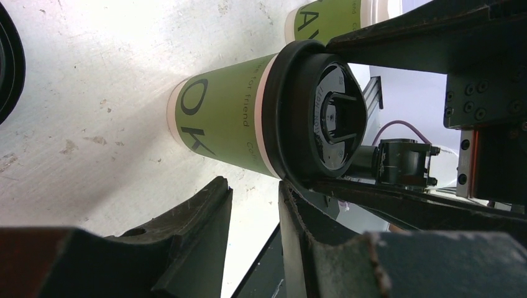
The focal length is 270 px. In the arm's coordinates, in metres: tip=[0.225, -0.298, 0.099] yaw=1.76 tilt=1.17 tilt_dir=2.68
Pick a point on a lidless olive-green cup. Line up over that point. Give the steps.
Lidless olive-green cup: pixel (324, 18)
Where the gripper would land: (156, 169)
Gap right in the image ≈ 0.165 m
Gap up in the image ≈ 0.154 m
Image right, in the arm's axes = (cos(yaw), sin(yaw)) = (cos(1.76), sin(1.76)) = (-0.188, 0.982)
Image up, in the arm's axes = (-sin(yaw), cos(yaw)) = (-0.982, -0.188)
Move = gap right × image right + gap up × image up = 0.165 × (-0.188, 0.982) + 0.154 × (-0.982, -0.188) = (-0.182, 0.133) m
Target = tip + move = (0.225, -0.298) + (-0.182, 0.133) = (0.043, -0.165) m
Distance to move = √((-0.182)² + 0.133²) = 0.225 m
Lined up before the move (within 0.02 m)? 0.225 ≥ 0.02, so no
